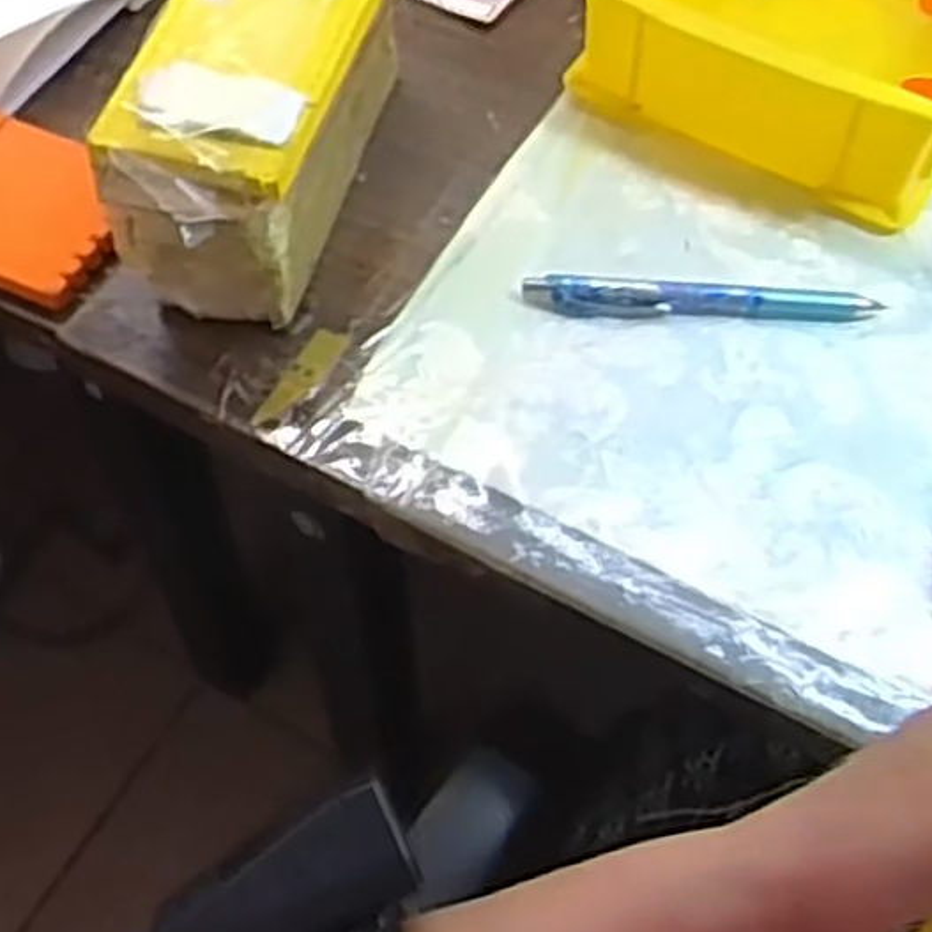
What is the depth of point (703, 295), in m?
0.519
